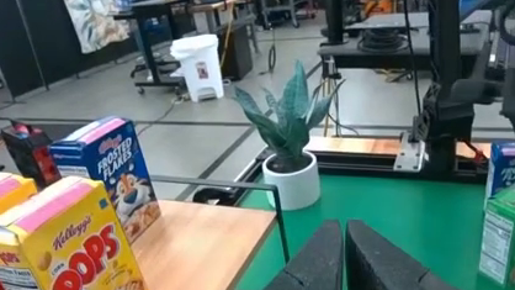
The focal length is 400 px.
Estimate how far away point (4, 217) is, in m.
0.246
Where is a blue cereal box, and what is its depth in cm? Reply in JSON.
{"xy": [96, 154], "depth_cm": 37.7}
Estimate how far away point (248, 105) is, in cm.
66.6
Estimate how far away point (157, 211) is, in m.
0.463
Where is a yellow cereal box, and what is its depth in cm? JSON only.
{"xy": [54, 247], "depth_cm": 25.9}
